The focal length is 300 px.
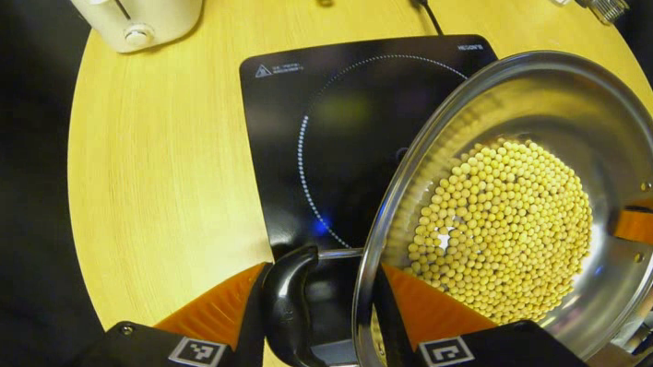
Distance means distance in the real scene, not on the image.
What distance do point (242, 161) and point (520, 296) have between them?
0.826 ft

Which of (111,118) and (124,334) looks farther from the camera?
(111,118)

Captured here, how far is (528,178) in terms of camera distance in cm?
17.9

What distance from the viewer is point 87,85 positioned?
0.782 ft

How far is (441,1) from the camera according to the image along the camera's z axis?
0.274m

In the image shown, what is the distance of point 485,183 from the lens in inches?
6.95

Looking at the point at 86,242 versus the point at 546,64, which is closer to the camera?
the point at 546,64

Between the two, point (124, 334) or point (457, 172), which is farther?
point (457, 172)

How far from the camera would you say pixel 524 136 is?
17.5 cm

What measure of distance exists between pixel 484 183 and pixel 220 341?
17.9 centimetres

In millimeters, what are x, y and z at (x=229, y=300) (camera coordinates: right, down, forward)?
(-39, 55, 108)

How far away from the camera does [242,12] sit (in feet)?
0.845

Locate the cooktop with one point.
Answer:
(342,122)

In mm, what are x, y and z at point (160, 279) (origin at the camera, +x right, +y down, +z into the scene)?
(-142, 101, 216)

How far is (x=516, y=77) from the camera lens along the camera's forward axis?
12.9cm

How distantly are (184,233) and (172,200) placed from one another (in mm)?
34

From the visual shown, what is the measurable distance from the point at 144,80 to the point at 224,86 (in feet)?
0.308

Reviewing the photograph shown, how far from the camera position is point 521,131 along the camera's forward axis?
173 mm

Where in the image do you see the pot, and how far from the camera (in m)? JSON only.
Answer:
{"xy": [516, 204], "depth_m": 0.177}
